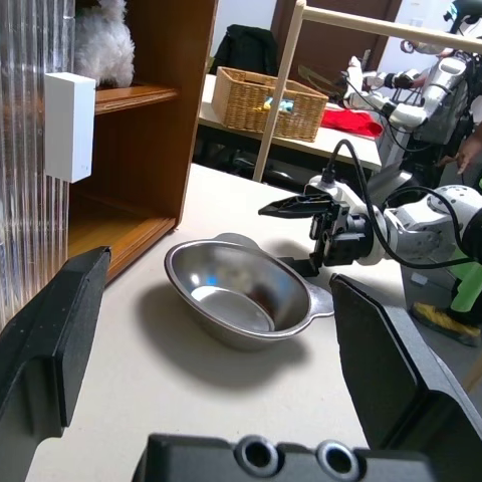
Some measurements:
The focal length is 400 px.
Width of the steel bowl at (252, 301) please. Answer in centimeters. Number only.

13.3

How far into the scene is the steel bowl at (252, 301), counting from the camera, in centimeters? Number only.

39.6

